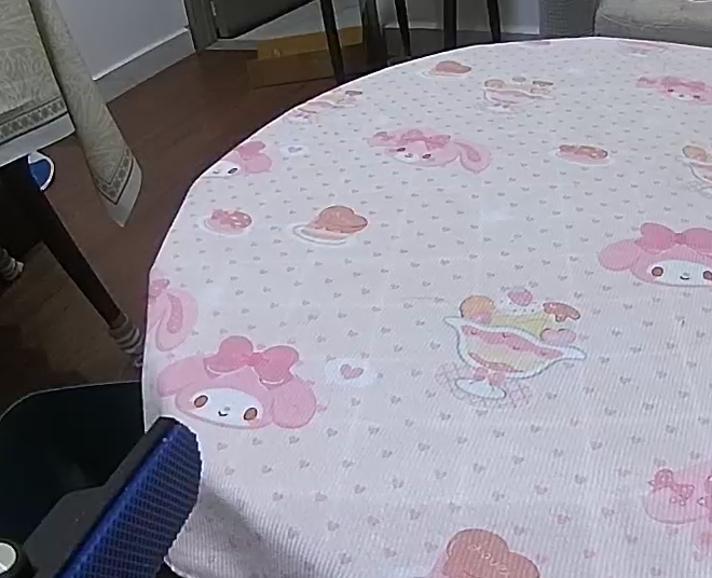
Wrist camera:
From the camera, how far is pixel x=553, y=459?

About 20.5 centimeters

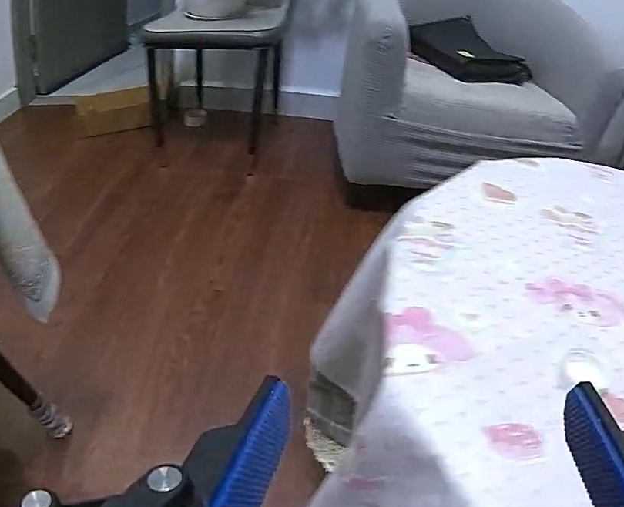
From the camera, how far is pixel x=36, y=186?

About 132.0 centimeters

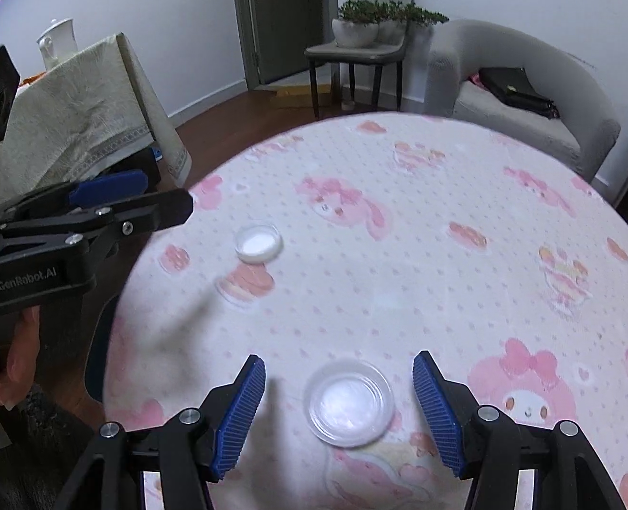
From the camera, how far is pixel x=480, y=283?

About 15.6 centimeters

